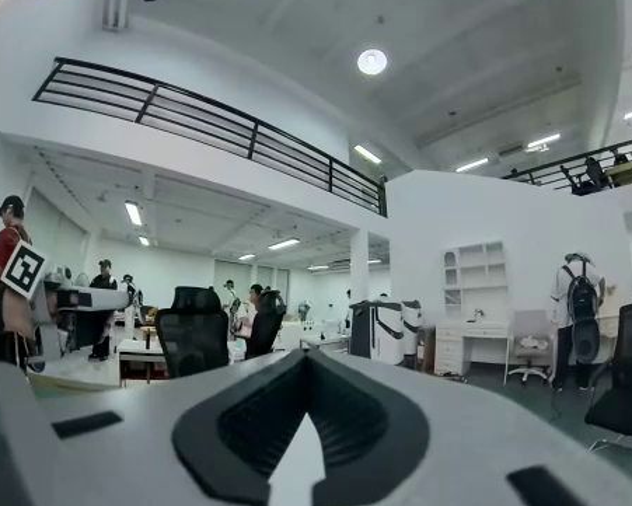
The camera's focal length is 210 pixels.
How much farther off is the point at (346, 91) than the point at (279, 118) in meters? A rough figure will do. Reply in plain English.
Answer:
With the point at (279, 118) set to zero depth, the point at (346, 91) sits at 0.9 m.
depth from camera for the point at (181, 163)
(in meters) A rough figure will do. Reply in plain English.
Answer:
The point at (181, 163) has a depth from the camera of 2.0 m.
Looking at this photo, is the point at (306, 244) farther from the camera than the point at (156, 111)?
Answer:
Yes
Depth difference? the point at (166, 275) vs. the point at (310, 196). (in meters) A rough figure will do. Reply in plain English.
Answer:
Along the optical axis, the point at (166, 275) lies beyond the point at (310, 196) by 2.6 m.
